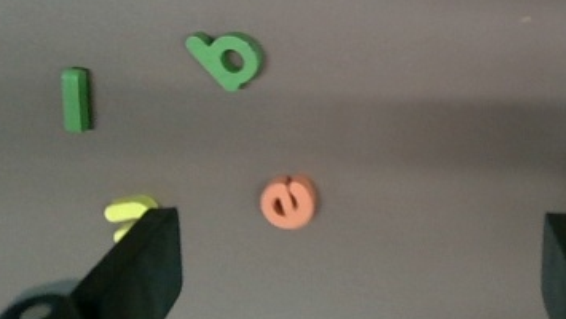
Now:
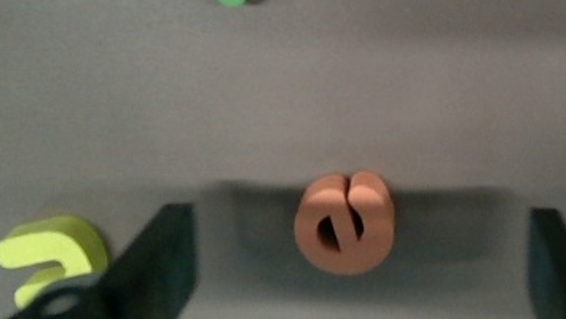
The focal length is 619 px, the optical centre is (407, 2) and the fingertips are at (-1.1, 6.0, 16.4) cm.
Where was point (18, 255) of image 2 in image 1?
[116, 215]
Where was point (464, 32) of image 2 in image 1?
[349, 103]
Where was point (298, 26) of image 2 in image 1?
[264, 100]
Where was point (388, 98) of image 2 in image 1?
[310, 135]
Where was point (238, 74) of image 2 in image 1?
[233, 123]
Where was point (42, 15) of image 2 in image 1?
[134, 91]
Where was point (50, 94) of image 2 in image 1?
[136, 131]
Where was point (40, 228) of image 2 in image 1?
[129, 200]
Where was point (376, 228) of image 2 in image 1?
[304, 204]
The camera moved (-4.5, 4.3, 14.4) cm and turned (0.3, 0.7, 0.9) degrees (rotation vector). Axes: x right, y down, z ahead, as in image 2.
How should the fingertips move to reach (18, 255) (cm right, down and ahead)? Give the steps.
Same point in image 1: (116, 215)
Lens distortion: small
Without the rotation = (116, 215) rotated by (-0.3, -0.7, -0.9) degrees = (110, 225)
Disparity in x = 110 - 18 = 92 px
Pixels from centre = 110 - 407 = -297 px
Depth = (focal length * move right - pixels from centre * move ahead) / disparity = (619 * (-4.5) - (-297) * 14.4) / 92 = (-2785.5 - (-4276.8)) / 92 = 1491.3 / 92 = 16.2 cm
Right of the camera = (x - centre x) * depth / focal length = (18 - 407) * 16.2 / 619 = -10.2 cm
Down from the camera = (y - centre y) * depth / focal length = (255 - 2) * 16.2 / 619 = 6.6 cm
From the fingertips = (right, down, depth) - fingertips = (-10.2, 6.6, 16.2) - (-1.1, 6.0, 16.4) = (-9.1, 0.6, -0.2) cm
Would closing now pinch that exact spot? no
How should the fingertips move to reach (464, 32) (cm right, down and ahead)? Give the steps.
Same point in image 1: (349, 103)
Lens distortion: small
Without the rotation = (349, 103) rotated by (-0.3, -0.7, -0.9) degrees = (343, 107)
Disparity in x = 343 - 464 = -121 px
Pixels from centre = 343 - 407 = -64 px
Depth = (focal length * move right - pixels from centre * move ahead) / disparity = (619 * (-4.5) - (-64) * 14.4) / (-121) = (-2785.5 - (-921.6)) / (-121) = -1863.9 / (-121) = 15.4 cm
Right of the camera = (x - centre x) * depth / focal length = (464 - 407) * 15.4 / 619 = 1.4 cm
Down from the camera = (y - centre y) * depth / focal length = (32 - 2) * 15.4 / 619 = 0.7 cm
From the fingertips = (right, down, depth) - fingertips = (1.4, 0.7, 15.4) - (-1.1, 6.0, 16.4) = (2.5, -5.3, -1.0) cm
Would closing now pinch that exact spot? no
